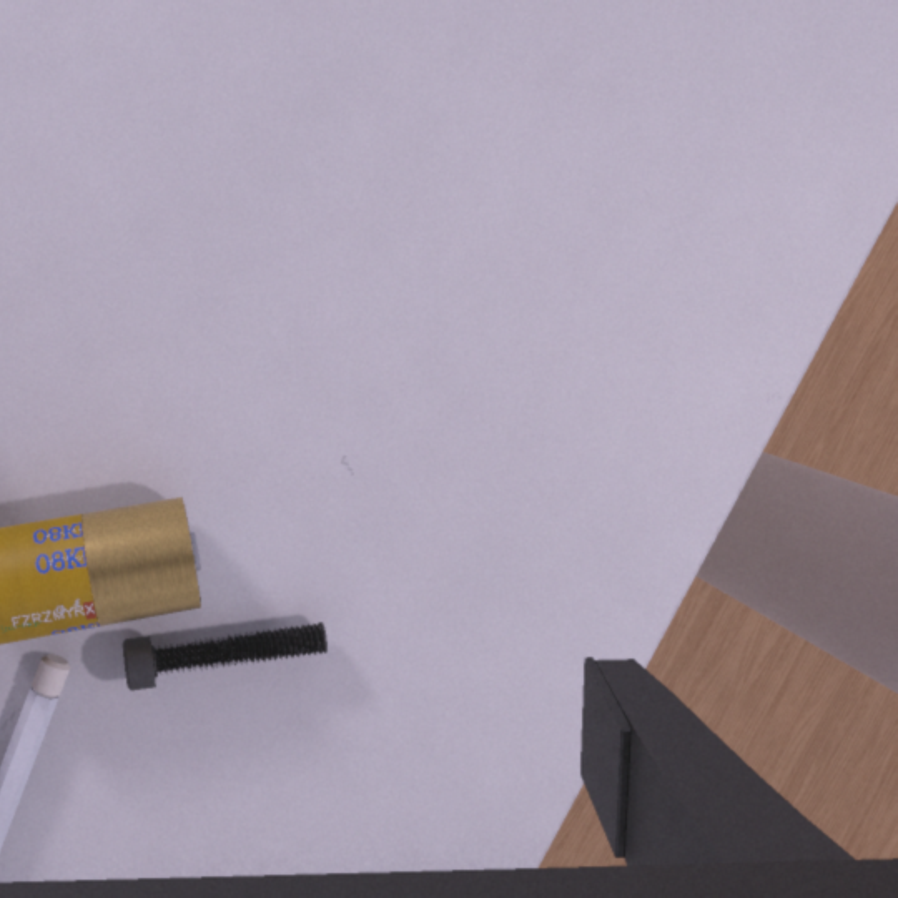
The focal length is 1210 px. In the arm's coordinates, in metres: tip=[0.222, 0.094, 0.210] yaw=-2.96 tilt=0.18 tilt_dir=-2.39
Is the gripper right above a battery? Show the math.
Battery: pixel (80, 571)
Where the gripper would land: (128, 484)
Offset right in the picture ≈ -0.012 m
Offset up in the picture ≈ -0.014 m
Picture right, in the arm's axes = (cos(yaw), sin(yaw)) = (cos(-2.96), sin(-2.96)) = (-0.984, -0.181)
Picture up, in the arm's axes = (-sin(yaw), cos(yaw)) = (0.181, -0.984)
Move = offset right · picture right + offset up · picture up = -0.012 · (-0.984, -0.181) + (-0.014) · (0.181, -0.984) = (0.009, 0.016) m
Goal = tip + move = (0.222, 0.094) + (0.009, 0.016) = (0.231, 0.110) m
Length of the move = √(0.009² + 0.016²) = 0.018 m
Lined up (within 0.02 m)? 0.018 < 0.02, so yes
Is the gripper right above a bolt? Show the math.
Bolt: pixel (218, 651)
Where the gripper would land: (128, 484)
Offset right in the picture ≈ 0.018 m
Offset up in the picture ≈ -0.040 m
Picture right, in the arm's axes = (cos(yaw), sin(yaw)) = (cos(-2.96), sin(-2.96)) = (-0.984, -0.181)
Picture up, in the arm's axes = (-sin(yaw), cos(yaw)) = (0.181, -0.984)
Move = offset right · picture right + offset up · picture up = 0.018 · (-0.984, -0.181) + (-0.040) · (0.181, -0.984) = (-0.025, 0.036) m
Goal = tip + move = (0.222, 0.094) + (-0.025, 0.036) = (0.197, 0.130) m
Length of the move = √((-0.025)² + 0.036²) = 0.044 m
Lined up (within 0.02 m)? 0.044 ≥ 0.02, so no
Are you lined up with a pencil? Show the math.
Pencil: pixel (15, 770)
Where the gripper would land: (128, 484)
Offset right in the picture ≈ -0.032 m
Offset up in the picture ≈ -0.066 m
Picture right, in the arm's axes = (cos(yaw), sin(yaw)) = (cos(-2.96), sin(-2.96)) = (-0.984, -0.181)
Picture up, in the arm's axes = (-sin(yaw), cos(yaw)) = (0.181, -0.984)
Move = offset right · picture right + offset up · picture up = -0.032 · (-0.984, -0.181) + (-0.066) · (0.181, -0.984) = (0.020, 0.071) m
Goal = tip + move = (0.222, 0.094) + (0.020, 0.071) = (0.242, 0.165) m
Length of the move = √(0.020² + 0.071²) = 0.074 m
Lined up (within 0.02 m)? 0.074 ≥ 0.02, so no
